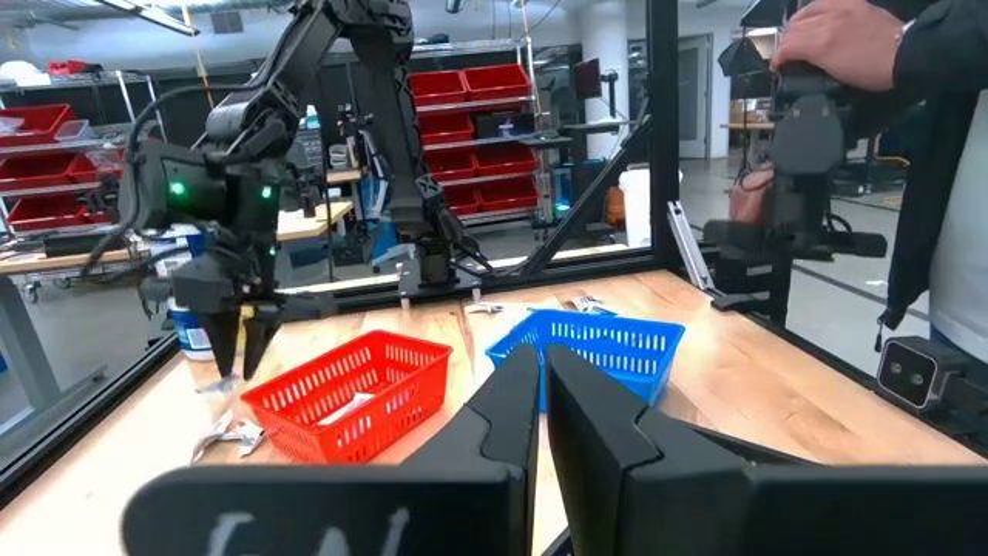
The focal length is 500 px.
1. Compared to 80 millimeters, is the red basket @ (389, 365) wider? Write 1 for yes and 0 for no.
1
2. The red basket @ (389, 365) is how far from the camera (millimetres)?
509 millimeters
